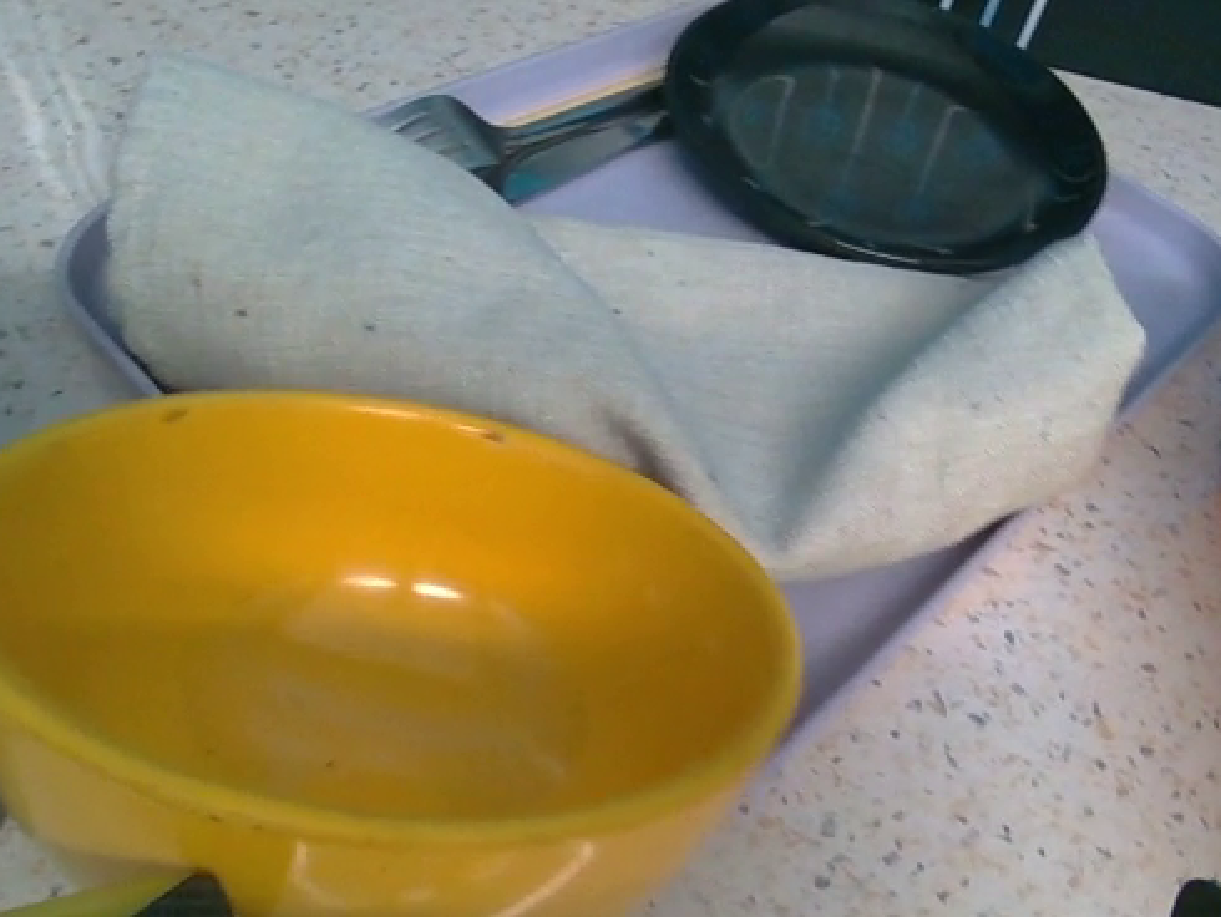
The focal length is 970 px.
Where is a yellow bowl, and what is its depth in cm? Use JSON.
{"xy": [365, 656], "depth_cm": 16.0}
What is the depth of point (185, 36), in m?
0.323
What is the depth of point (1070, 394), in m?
0.213
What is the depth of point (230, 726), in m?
0.141
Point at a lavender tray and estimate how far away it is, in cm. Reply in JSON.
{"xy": [1184, 265], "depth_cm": 33.6}
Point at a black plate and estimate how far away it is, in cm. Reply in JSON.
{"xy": [885, 130], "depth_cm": 33.1}
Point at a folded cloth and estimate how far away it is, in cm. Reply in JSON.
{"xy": [389, 257], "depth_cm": 21.0}
